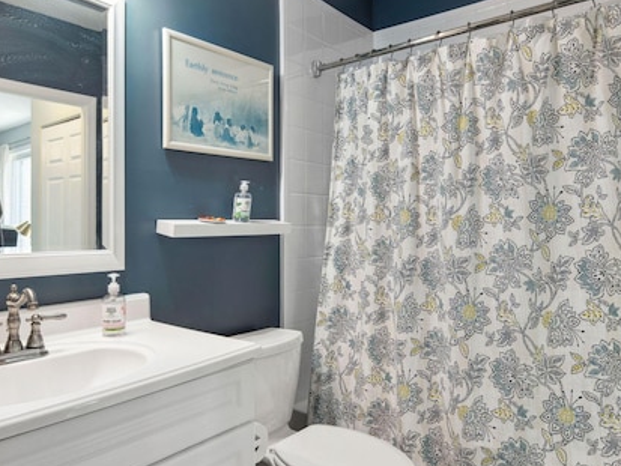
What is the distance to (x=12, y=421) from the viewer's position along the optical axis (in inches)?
28.6

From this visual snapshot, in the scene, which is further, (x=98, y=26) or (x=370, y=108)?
(x=370, y=108)

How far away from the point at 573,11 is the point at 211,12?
1523 millimetres

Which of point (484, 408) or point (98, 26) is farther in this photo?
point (484, 408)

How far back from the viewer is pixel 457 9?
2.38m

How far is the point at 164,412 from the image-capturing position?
3.18 ft

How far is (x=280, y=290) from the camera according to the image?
6.77 feet

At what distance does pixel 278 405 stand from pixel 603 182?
4.28 feet

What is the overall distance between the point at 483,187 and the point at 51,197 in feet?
4.62

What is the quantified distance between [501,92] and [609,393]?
1033 mm

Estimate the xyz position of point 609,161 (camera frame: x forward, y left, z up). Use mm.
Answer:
(1529, -920, 221)

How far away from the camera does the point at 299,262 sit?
7.10 feet

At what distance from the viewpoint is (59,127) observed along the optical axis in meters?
1.31

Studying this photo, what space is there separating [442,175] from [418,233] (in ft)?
0.80

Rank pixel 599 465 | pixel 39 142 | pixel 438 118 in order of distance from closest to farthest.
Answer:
pixel 39 142 → pixel 599 465 → pixel 438 118

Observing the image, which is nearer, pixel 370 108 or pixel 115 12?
pixel 115 12

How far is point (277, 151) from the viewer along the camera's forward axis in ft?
6.66

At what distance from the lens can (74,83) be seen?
4.40 ft

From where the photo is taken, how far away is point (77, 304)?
131cm

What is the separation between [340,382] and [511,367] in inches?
27.7

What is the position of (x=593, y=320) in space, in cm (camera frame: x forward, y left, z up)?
(155, -88, -27)

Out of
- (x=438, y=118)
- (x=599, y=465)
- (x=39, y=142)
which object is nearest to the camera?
(x=39, y=142)

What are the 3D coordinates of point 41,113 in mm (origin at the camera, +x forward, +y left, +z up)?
(1273, 739, 328)
